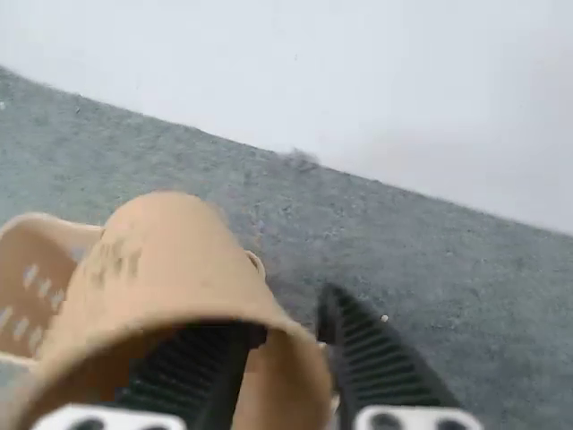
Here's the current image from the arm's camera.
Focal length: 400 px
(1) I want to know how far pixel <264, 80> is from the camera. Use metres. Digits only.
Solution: 0.407
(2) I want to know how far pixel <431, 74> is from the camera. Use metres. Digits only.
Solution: 0.345
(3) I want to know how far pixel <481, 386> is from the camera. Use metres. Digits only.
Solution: 0.324
